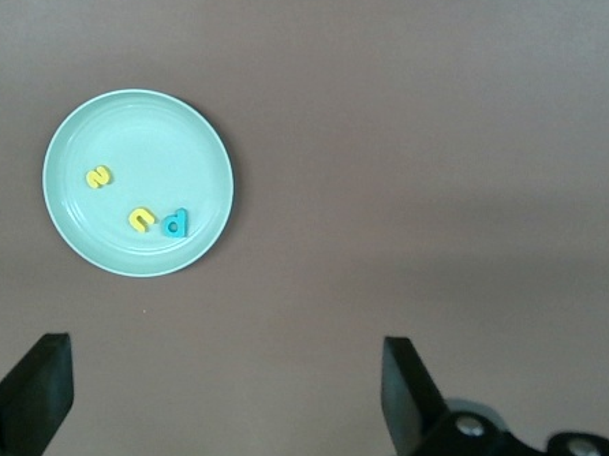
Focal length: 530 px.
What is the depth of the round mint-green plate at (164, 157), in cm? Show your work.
True span ≈ 19.9 cm
Edges: (69, 115), (206, 251)
Span in pixels = sqrt((206 - 69)^2 + (251 - 115)^2) = 193 px
Depth = focal length * true span / span in pixels = 530 * 19.9 / 193 = 54.6 cm
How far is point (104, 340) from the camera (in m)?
0.60
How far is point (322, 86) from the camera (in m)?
0.55
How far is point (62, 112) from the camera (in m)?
0.56
